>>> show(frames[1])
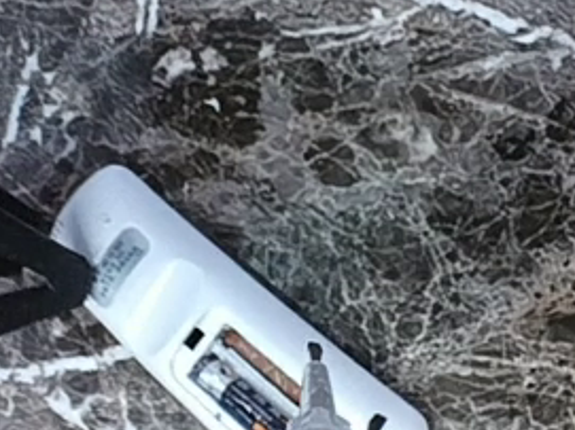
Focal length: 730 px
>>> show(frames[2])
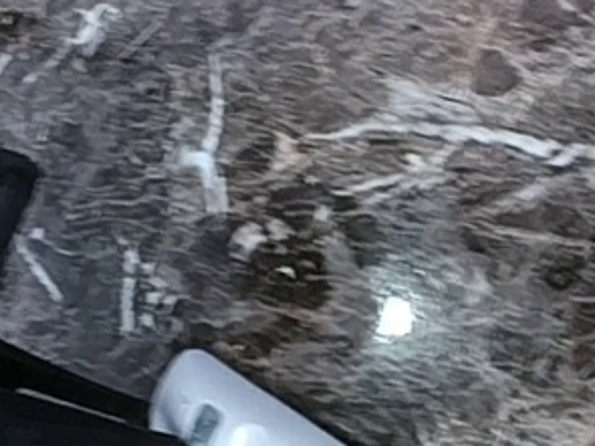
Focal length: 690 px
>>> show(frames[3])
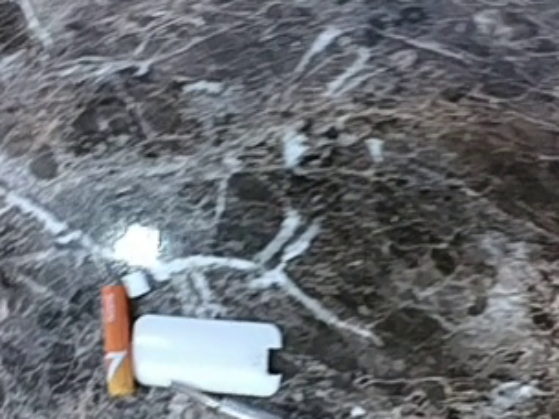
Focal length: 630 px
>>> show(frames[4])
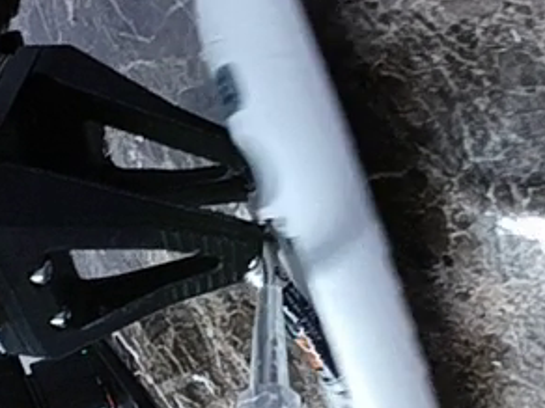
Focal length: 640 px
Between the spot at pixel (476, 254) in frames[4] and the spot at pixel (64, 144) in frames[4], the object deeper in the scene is the spot at pixel (64, 144) in frames[4].
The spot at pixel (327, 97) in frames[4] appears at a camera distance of 14.6 cm.
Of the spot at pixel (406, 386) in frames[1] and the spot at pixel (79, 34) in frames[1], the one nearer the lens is the spot at pixel (406, 386) in frames[1].
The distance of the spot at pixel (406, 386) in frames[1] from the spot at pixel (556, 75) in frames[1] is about 10.5 cm.
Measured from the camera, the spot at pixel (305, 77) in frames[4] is 14.5 cm away.
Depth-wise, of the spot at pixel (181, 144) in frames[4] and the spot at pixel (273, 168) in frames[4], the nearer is the spot at pixel (273, 168) in frames[4].
